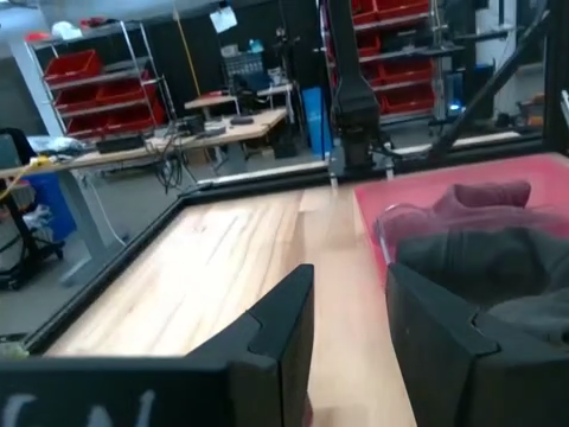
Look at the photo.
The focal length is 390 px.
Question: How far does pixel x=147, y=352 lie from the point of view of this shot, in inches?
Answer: 16 inches

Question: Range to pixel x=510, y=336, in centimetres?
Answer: 6 centimetres

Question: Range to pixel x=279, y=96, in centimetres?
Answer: 495 centimetres

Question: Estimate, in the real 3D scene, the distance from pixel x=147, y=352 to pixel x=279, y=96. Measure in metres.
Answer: 4.83 metres

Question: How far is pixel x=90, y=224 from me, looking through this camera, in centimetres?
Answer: 308 centimetres

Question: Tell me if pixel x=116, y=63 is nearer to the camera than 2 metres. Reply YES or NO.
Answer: NO

